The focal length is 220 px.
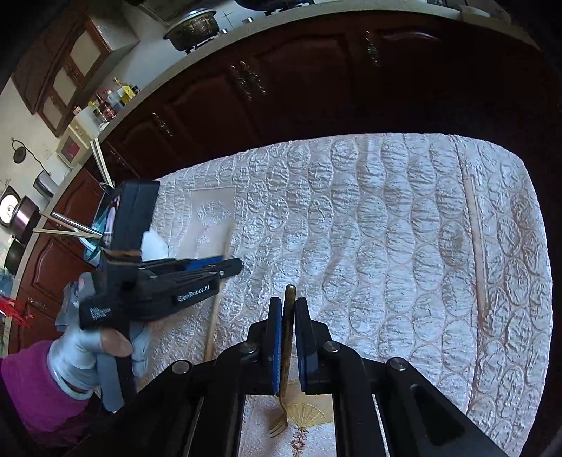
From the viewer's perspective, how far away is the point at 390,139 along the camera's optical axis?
7.71 inches

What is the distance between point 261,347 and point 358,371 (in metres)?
0.038

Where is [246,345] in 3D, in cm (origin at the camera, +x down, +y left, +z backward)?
(3.7, 1.4, -7.8)

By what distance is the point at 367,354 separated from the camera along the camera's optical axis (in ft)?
0.489

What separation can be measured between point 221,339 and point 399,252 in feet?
0.644

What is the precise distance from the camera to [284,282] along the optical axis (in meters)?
0.216

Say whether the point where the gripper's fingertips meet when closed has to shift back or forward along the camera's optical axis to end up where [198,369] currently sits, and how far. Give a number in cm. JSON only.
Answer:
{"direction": "back", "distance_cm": 6.2}

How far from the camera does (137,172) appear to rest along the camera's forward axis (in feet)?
3.036

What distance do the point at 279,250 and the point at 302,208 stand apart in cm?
5.4

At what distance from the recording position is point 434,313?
142 mm

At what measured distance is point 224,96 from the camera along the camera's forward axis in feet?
1.984

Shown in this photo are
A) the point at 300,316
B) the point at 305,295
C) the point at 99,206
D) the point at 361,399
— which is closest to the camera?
the point at 361,399

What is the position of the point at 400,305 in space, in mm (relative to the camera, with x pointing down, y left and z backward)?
(47, -100, -161)

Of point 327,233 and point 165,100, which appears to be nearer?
point 327,233

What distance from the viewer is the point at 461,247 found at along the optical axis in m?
0.150

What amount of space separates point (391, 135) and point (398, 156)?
3.0 centimetres

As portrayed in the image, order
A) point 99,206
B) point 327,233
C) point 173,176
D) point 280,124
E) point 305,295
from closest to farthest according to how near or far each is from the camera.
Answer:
point 305,295 < point 327,233 < point 99,206 < point 173,176 < point 280,124

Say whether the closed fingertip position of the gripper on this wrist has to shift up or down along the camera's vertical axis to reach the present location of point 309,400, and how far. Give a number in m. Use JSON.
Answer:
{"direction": "down", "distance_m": 0.086}

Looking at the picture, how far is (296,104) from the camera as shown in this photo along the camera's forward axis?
62.2cm

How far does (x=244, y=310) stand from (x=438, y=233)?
0.209 metres

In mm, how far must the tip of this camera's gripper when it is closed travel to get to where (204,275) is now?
84

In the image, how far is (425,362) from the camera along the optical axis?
0.408ft

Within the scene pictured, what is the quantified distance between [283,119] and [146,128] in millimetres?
607

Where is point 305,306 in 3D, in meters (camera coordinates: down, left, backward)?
(0.029, -0.011, -0.109)

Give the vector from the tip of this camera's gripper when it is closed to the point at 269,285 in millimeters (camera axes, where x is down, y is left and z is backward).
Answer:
(0, 14, -89)

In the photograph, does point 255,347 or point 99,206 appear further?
point 99,206
